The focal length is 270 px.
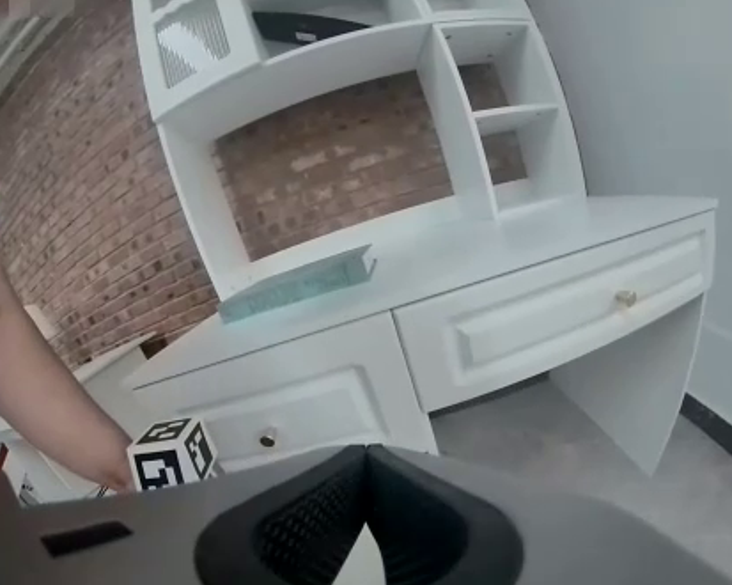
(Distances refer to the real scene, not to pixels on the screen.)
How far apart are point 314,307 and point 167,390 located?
232 mm

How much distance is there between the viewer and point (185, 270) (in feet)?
3.010

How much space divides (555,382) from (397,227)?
909 mm

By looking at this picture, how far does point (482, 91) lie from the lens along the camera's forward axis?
0.762m

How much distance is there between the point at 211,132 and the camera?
0.698 m

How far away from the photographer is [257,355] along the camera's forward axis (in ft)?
0.931

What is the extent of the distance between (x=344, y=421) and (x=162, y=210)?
3.385 ft

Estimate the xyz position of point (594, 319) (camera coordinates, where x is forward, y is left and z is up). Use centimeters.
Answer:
(29.1, -30.2, -2.9)

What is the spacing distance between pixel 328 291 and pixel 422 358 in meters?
0.163

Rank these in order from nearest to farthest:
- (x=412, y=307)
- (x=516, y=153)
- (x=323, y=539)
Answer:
1. (x=323, y=539)
2. (x=412, y=307)
3. (x=516, y=153)

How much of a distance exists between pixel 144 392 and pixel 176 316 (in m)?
0.806

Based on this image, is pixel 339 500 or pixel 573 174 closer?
pixel 339 500

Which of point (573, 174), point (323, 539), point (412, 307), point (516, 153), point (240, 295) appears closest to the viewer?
point (323, 539)

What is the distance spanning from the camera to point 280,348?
28.2cm

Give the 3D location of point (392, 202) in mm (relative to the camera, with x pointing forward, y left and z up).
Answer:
(882, -88, 299)

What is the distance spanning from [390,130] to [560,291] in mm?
773

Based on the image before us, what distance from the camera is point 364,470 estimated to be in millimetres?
91

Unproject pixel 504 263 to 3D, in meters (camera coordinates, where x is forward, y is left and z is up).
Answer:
(0.293, -0.159, 0.036)

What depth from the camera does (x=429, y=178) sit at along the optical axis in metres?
0.864

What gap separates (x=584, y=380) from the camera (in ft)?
2.499

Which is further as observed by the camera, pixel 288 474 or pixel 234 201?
pixel 234 201

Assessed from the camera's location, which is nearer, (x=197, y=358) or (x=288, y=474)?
(x=288, y=474)

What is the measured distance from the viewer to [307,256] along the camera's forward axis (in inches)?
32.95
